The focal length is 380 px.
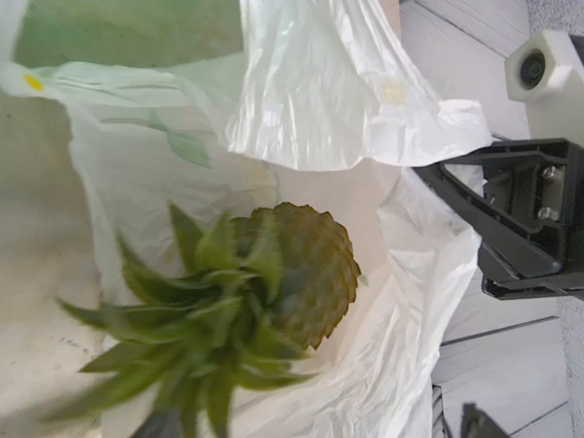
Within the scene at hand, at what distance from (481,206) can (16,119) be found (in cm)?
23.0

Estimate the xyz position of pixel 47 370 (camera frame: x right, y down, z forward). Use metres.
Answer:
(-0.125, 0.072, 0.206)

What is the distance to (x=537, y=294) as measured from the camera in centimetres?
19.0

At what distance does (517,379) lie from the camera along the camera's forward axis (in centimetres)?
66.2

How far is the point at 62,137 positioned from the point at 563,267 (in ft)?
0.839

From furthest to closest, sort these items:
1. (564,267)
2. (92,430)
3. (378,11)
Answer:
(92,430) > (564,267) > (378,11)

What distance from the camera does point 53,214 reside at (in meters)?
0.211

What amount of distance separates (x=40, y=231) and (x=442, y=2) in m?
0.726

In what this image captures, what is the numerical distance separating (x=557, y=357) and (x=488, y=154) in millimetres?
627

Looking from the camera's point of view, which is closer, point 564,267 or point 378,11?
point 378,11

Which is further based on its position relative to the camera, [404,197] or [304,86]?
[404,197]

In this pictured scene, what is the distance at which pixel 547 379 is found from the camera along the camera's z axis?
2.126 feet

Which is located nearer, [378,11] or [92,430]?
[378,11]

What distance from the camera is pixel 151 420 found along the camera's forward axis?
9.0cm

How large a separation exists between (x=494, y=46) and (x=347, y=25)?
25.67 inches

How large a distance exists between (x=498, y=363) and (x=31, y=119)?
2.426 ft

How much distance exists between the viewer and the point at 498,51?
64.3cm

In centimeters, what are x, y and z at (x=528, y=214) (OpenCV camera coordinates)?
(11.0, -0.2, 17.4)

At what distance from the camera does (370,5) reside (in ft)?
0.416

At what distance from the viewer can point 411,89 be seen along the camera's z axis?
143mm

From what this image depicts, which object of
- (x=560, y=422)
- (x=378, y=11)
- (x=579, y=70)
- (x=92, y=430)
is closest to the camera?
(x=378, y=11)

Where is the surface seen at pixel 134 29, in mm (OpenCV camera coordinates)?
(-102, -116, 251)

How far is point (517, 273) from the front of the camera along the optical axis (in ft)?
0.592
